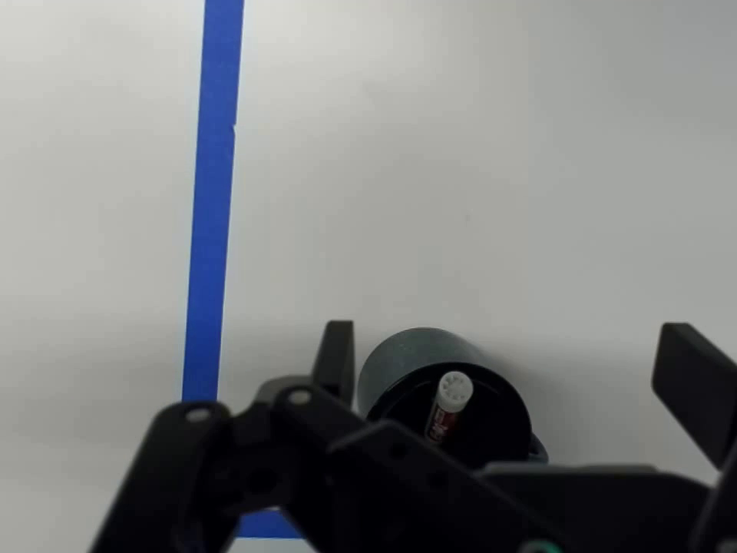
### Is it the case that the point at (700,468) lies farther from the camera than the smooth white table at pixel (55,176)?
yes

### From where this photo was taken, how far away is the point at (715,478) (mm)?
Looks like 448 millimetres.

### Depth to the point at (5,412), please. Report lengths in mm.
I'd say 397 millimetres.

### depth from camera for the point at (297,348)
Report lengths in mm.
That's 401 millimetres.

### Could you estimate how far the point at (546,517) is from the camera (mm)?
82 millimetres, roughly.

